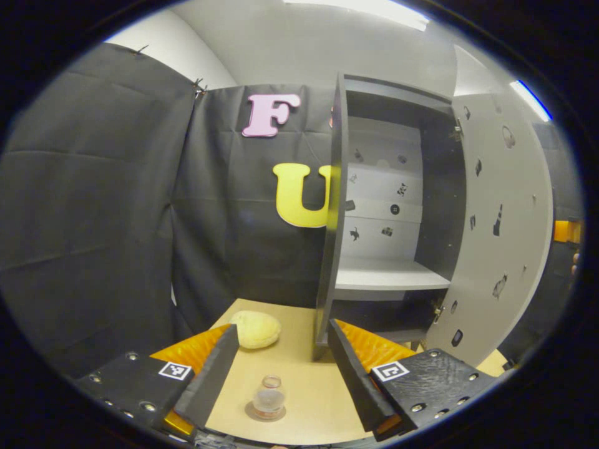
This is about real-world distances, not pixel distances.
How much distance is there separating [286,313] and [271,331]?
29.0cm

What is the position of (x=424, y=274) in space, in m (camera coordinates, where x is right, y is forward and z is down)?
(0.430, 0.566, 0.188)

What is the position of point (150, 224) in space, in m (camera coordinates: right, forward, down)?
(-0.697, 0.747, -0.004)

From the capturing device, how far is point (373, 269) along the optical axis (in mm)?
626

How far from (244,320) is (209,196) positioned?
68.6 cm

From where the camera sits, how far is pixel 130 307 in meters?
0.58

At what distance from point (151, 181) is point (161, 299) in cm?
68.5

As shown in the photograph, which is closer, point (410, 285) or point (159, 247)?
point (410, 285)

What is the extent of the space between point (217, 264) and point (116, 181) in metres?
0.69

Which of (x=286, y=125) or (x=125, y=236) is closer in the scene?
(x=125, y=236)

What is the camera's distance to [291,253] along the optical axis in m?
0.95

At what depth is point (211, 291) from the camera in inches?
37.82

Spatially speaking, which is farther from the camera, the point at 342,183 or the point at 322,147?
the point at 322,147

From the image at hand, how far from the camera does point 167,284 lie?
0.85 meters

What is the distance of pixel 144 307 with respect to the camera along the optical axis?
2.178 feet

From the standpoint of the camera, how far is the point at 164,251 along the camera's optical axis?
0.84 metres

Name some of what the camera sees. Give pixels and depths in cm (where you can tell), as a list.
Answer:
- door [502,230]
- round coaster [252,413]
- pale shelf [384,275]: 55.4 cm

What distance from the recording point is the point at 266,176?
950 mm
